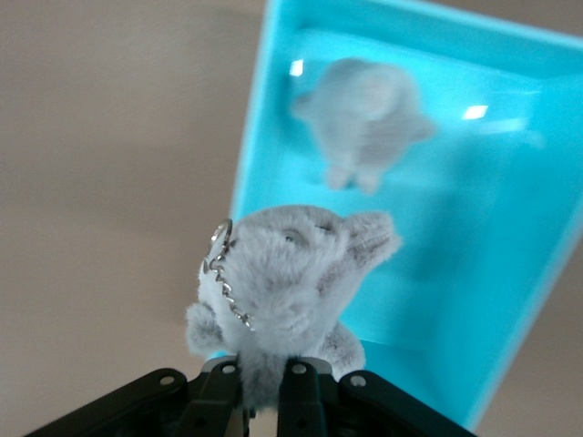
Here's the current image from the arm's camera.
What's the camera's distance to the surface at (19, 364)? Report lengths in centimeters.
44.2 cm from the camera.
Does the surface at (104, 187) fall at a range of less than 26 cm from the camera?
No
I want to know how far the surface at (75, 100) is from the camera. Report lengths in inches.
I'd estimate 13.1 in.
